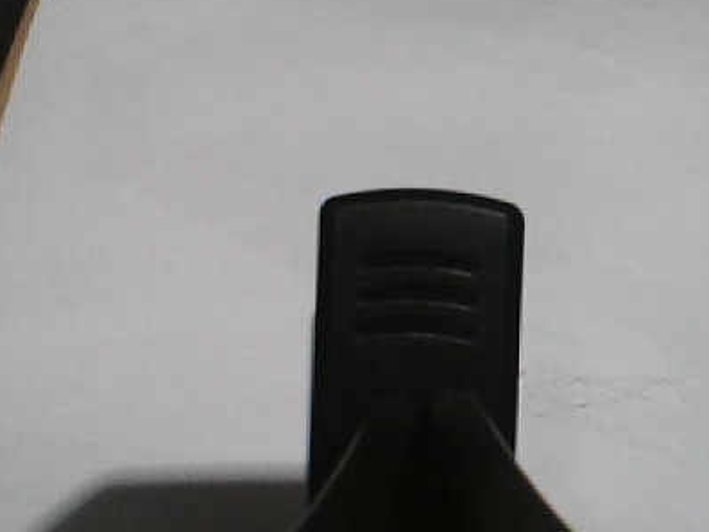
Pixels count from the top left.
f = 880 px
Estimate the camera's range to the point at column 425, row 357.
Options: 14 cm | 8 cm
14 cm
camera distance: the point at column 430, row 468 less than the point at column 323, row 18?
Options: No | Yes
Yes
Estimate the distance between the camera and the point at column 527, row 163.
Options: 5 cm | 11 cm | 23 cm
23 cm
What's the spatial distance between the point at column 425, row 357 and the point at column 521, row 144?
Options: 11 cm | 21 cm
11 cm
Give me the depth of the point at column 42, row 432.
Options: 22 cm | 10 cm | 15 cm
22 cm
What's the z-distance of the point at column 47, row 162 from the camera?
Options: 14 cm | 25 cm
25 cm
